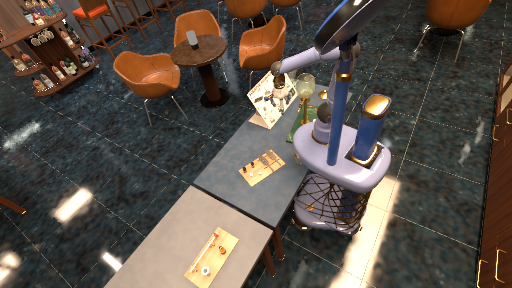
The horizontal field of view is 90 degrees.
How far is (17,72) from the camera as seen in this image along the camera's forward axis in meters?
3.572

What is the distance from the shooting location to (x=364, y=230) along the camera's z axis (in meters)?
2.032

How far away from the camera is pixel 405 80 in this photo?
310.0 centimetres

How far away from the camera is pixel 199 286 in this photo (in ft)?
3.959

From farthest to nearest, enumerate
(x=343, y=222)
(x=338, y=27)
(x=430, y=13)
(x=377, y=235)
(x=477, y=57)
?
(x=477, y=57) > (x=430, y=13) > (x=377, y=235) > (x=343, y=222) > (x=338, y=27)

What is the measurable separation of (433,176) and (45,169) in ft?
13.429

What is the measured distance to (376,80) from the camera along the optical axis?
3.176 meters

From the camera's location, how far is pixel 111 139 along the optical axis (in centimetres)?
316.6

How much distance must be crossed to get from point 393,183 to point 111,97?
3817 mm

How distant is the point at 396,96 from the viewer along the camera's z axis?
294.6cm

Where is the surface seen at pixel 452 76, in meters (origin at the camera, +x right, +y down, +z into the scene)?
(2.331, -0.801, 3.029)

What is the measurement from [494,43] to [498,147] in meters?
2.116

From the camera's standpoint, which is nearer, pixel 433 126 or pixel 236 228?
pixel 236 228

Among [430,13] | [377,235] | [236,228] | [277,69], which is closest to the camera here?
[277,69]

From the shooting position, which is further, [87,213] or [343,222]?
[87,213]

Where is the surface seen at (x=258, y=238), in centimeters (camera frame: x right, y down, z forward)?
(1.3, 49.0, 132.4)

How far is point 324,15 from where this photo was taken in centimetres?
448.5

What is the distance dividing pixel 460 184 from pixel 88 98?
4.684 meters

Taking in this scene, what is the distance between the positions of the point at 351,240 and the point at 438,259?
0.590 m

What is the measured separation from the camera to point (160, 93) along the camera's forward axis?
281.2cm

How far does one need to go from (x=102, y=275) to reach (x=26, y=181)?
1.707 meters

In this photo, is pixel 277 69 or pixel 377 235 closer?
pixel 277 69

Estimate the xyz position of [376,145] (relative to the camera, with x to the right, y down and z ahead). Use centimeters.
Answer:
(63.8, 0.8, 135.2)
